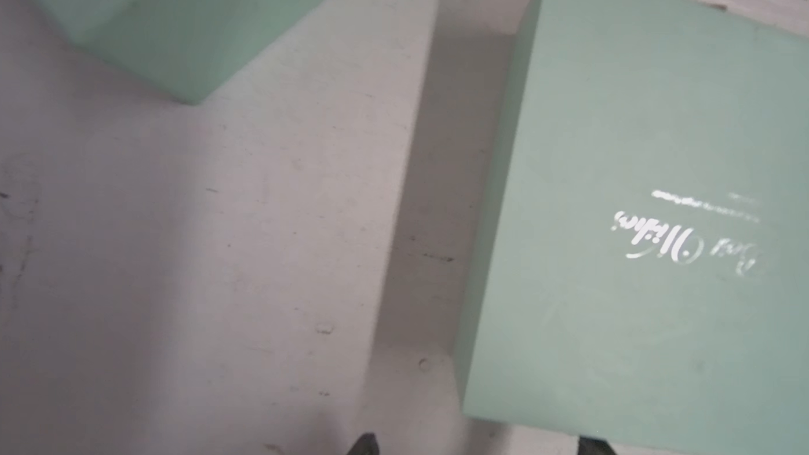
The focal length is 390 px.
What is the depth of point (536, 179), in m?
0.08
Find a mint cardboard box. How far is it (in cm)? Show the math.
Pixel: (689, 200)
Edges: (641, 446), (725, 13)
Size in the image = sqrt((725 - 641)^2 + (446 - 13)^2) = 441 px
Real size ≈ 9.0 cm
Depth = focal length * real size / size in the image = 390 * 9.0 / 441 = 8.0 cm
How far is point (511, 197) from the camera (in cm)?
8.3
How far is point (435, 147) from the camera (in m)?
0.11
